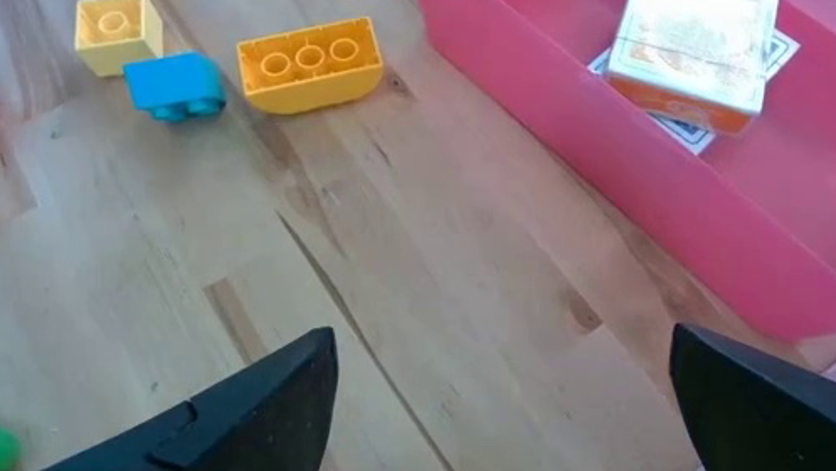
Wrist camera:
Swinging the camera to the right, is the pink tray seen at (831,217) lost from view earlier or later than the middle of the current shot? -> Later.
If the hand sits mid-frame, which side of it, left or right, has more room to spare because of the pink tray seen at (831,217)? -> Left.
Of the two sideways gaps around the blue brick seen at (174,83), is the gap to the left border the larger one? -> No.
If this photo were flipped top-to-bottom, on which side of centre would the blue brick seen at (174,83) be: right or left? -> Left.
